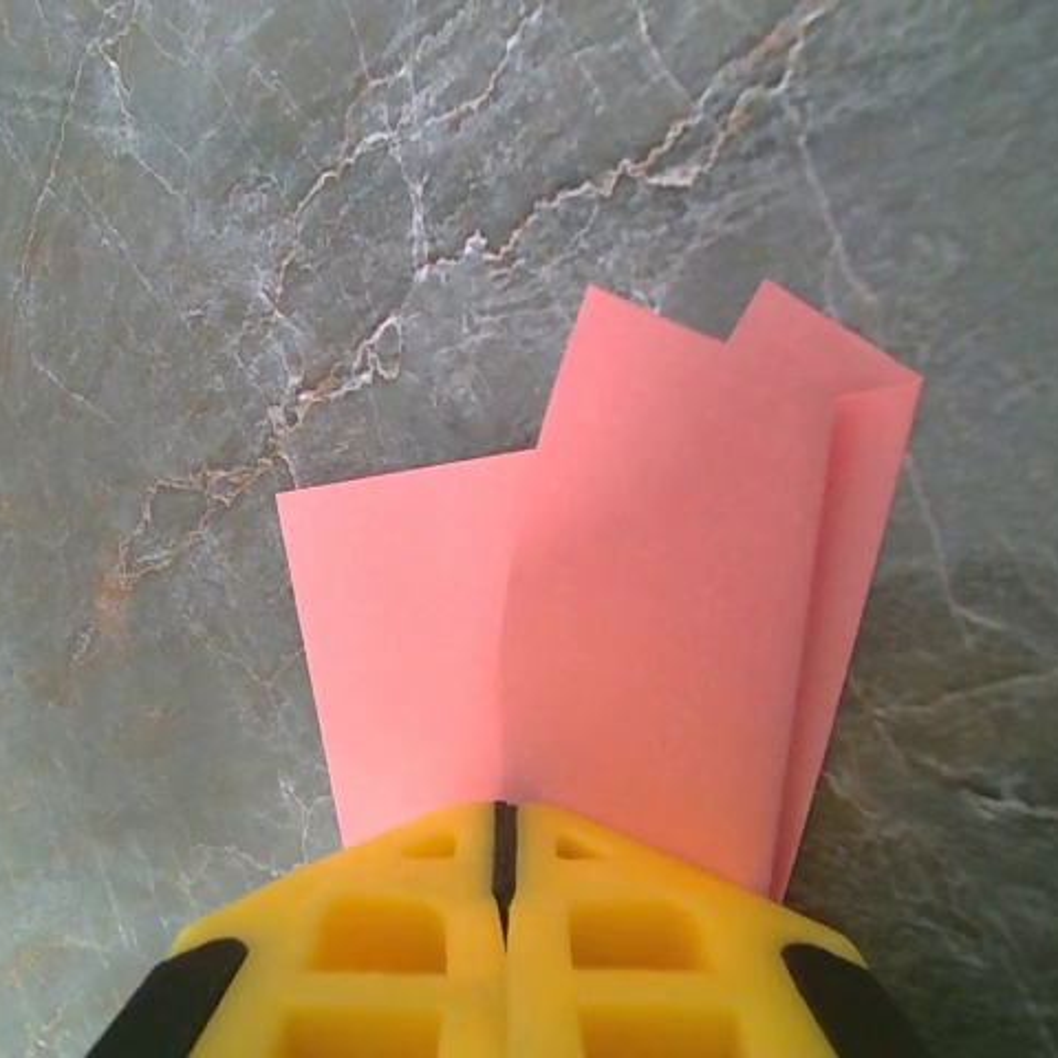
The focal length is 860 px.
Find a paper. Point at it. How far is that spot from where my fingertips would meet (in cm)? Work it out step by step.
Where the fingertips would meet: pixel (519, 846), depth ≈ 9.3 cm
Paper: pixel (598, 622), depth ≈ 8.2 cm
Forward = object depth - fingertip depth = 8.2 - 9.3 = -1.1 cm
Right of the fingertips ≈ 0.7 cm
Down from the fingertips ≈ -2.6 cm
Total distance = √(forward² + right² + down²) = √((-1.1)² + 0.7² + (-2.6)²) = 2.9 cm
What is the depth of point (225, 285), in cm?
11.1
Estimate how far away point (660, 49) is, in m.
0.069
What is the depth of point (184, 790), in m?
0.143
